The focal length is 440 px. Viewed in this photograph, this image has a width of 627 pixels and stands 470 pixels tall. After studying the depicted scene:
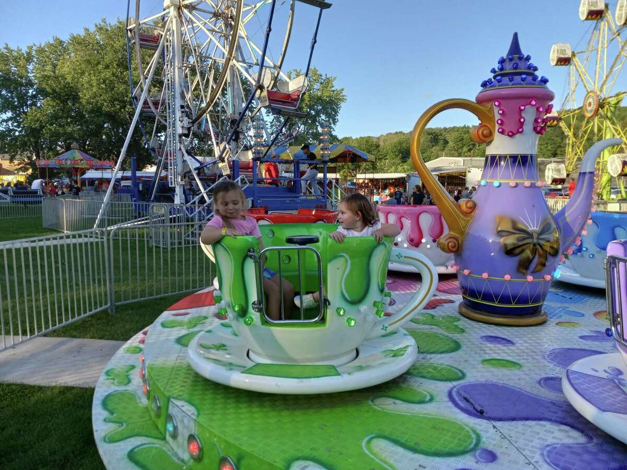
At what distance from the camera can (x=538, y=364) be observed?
6.85ft

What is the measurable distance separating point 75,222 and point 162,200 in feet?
12.6

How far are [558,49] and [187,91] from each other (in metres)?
18.0

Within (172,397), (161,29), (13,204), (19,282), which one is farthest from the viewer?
(13,204)

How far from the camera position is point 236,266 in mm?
1810

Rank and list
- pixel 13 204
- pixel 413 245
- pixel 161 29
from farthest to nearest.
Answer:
pixel 13 204 → pixel 161 29 → pixel 413 245

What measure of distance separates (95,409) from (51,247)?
2200mm

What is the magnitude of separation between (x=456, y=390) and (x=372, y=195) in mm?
19508

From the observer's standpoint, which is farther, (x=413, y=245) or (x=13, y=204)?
(x=13, y=204)

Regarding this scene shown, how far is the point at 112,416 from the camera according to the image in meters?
1.98

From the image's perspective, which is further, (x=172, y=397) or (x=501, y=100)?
(x=501, y=100)

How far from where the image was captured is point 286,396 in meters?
1.79

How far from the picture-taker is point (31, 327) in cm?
396

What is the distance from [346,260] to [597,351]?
1.45 meters

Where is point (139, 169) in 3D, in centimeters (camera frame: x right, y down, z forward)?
(-1499, -564, 3762)

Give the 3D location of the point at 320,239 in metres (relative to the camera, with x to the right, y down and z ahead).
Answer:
(0.03, 0.02, 2.04)

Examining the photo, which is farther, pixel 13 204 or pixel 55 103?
pixel 55 103

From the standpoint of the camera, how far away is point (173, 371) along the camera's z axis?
2012 mm

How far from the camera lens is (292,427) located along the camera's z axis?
1.55m

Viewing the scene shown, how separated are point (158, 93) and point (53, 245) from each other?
13352mm

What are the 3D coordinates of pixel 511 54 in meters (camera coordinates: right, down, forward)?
(1.25, -1.14, 2.76)

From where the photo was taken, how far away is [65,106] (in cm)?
3022

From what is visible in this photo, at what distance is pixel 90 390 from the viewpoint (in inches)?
105
